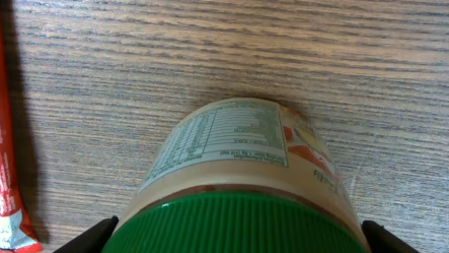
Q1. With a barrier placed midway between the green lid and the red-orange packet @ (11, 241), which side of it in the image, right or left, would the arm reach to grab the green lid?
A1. Right

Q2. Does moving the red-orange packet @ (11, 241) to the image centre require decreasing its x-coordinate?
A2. No

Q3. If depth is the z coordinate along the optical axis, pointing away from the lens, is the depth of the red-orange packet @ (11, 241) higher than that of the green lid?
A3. Yes

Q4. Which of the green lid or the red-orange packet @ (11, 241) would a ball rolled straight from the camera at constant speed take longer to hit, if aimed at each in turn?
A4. The red-orange packet

